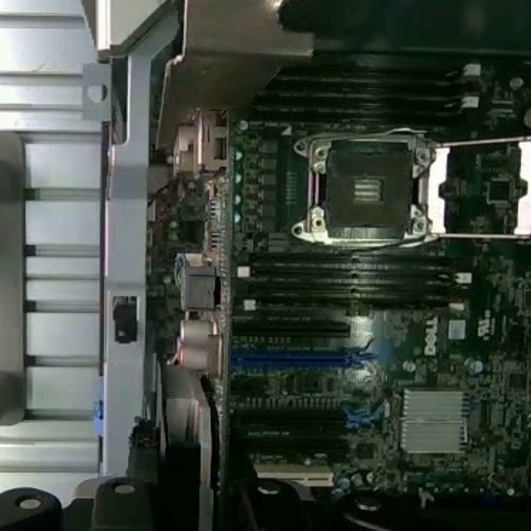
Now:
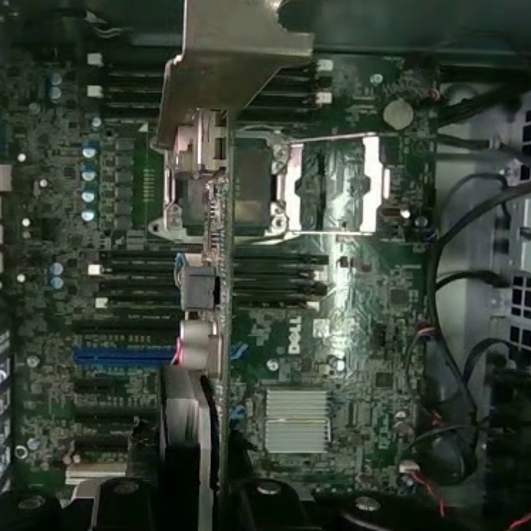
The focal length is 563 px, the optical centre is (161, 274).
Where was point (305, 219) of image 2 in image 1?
[447, 222]
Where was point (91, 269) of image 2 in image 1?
[241, 271]
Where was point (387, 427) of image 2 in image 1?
[520, 428]
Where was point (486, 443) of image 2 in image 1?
out of view
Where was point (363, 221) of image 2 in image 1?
[518, 224]
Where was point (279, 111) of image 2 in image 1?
[422, 115]
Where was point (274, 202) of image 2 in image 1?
[414, 205]
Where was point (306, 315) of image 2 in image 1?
[443, 316]
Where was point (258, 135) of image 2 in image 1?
[400, 139]
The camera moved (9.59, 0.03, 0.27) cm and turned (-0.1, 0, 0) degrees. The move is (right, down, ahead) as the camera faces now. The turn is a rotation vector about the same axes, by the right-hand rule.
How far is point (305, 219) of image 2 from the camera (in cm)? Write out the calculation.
In image 1: (447, 222)
Lens distortion: small
With the camera's turn undone = (447, 222) rotated by (0.1, 0, 0) degrees = (447, 221)
Shift in x = 447 − 305 = 142 px
Pixels from centre = 447 − 161 = 286 px
Depth = (focal length × move right − pixels from centre × move ahead) / shift = (563 × 9.59 − 286 × 0.27) / 142 = (5399.17 − 77.22) / 142 = 5321.95 / 142 = 37.5 cm
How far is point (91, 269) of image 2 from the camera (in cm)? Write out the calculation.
In image 1: (241, 271)
Lens distortion: small
With the camera's turn undone = (241, 271) rotated by (0.1, 0, 0) degrees = (241, 270)
Shift in x = 241 − 91 = 150 px
Pixels from centre = 241 − 161 = 80 px
Depth = (focal length × move right − pixels from centre × move ahead) / shift = (563 × 9.59 − 80 × 0.27) / 150 = (5399.17 − 21.6) / 150 = 5377.57 / 150 = 35.9 cm
